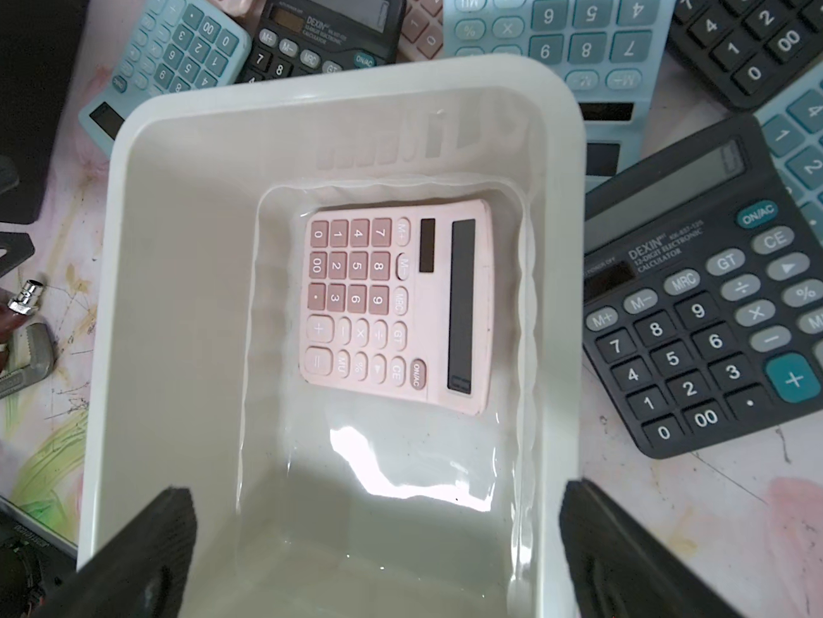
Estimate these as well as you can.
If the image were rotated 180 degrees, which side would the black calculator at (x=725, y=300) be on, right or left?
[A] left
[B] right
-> A
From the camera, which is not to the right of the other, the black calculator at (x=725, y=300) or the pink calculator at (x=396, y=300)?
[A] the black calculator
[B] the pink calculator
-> B
